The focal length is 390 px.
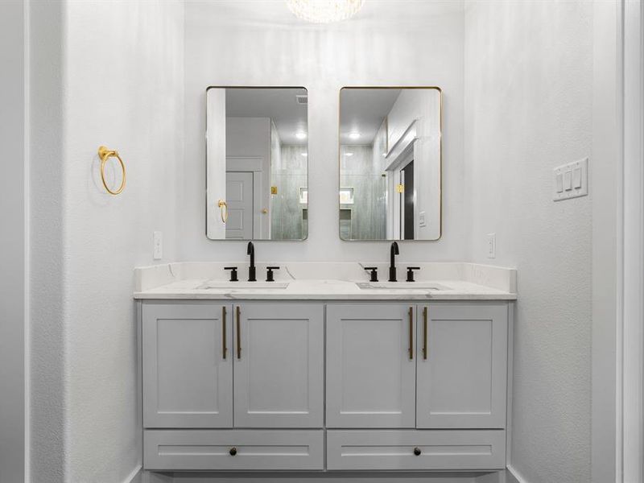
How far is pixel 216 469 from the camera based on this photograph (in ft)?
5.56

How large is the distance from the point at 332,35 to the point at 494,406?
2.08 metres

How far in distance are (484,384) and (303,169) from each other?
4.67 ft

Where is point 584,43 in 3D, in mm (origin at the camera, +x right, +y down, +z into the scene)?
(833, -629, 1225)

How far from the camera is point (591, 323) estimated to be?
1.19 m

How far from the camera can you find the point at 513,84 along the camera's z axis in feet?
5.48

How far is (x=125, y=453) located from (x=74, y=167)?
1.15m

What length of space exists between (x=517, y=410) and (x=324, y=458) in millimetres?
849

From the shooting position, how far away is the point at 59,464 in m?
1.24

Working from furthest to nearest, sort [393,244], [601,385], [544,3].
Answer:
[393,244]
[544,3]
[601,385]

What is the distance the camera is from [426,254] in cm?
224

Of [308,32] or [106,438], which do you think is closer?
[106,438]

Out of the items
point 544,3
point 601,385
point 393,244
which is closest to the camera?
point 601,385

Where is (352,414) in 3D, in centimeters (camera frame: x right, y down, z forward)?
(13, 75, 168)

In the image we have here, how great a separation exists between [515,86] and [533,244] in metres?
0.69

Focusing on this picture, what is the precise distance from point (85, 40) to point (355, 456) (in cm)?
192

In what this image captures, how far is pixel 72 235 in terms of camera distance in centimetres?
126

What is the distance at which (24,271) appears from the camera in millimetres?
1215

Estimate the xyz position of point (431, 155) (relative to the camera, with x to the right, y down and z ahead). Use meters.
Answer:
(0.63, -0.49, 2.22)

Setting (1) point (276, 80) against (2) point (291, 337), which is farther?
(1) point (276, 80)

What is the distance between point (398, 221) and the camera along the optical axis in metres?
2.21

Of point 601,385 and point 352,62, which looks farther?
point 352,62

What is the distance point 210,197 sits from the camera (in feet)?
7.28
